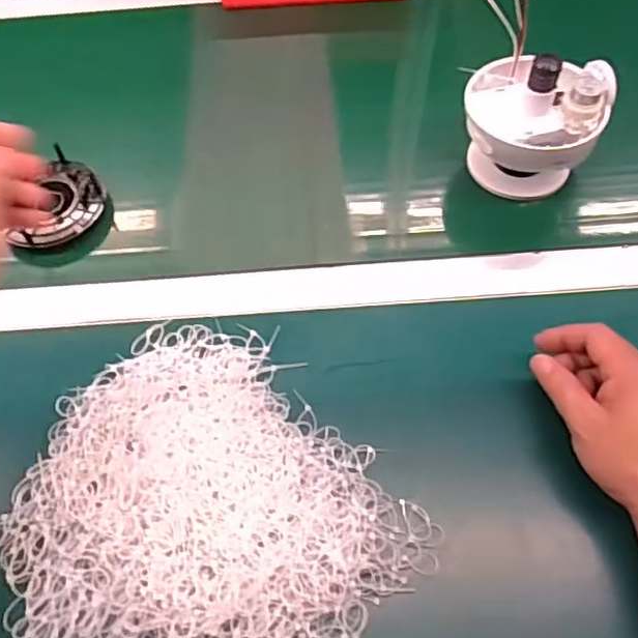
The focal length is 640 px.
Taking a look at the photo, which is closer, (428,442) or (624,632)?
(624,632)

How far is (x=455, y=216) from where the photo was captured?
614 mm

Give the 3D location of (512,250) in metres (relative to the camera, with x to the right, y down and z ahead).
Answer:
(0.175, -0.063, 0.580)

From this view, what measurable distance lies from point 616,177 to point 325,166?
40.8 cm

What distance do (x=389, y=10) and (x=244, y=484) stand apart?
2.244 feet

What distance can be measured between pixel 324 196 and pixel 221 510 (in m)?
0.298

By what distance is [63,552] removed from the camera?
42.1cm

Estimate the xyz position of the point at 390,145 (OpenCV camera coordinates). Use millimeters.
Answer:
(115, -278, 1014)

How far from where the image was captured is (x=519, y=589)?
0.411 m

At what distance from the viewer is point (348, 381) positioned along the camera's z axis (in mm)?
496

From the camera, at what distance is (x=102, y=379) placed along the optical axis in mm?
484

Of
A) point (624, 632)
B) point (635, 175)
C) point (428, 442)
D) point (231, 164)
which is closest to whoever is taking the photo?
point (624, 632)

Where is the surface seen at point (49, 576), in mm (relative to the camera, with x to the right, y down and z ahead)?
(-178, 170, 418)

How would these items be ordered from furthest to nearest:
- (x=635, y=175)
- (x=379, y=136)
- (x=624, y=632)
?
(x=379, y=136)
(x=635, y=175)
(x=624, y=632)

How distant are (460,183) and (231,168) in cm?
22.0

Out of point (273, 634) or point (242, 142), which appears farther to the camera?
point (242, 142)

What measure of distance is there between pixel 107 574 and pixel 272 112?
1.494ft

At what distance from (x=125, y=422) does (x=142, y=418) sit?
0.041ft

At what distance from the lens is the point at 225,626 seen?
0.395 metres

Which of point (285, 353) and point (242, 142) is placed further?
point (242, 142)

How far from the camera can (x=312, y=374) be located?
19.52 inches

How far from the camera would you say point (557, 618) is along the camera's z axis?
39.9 cm

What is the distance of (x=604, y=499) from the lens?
1.360ft
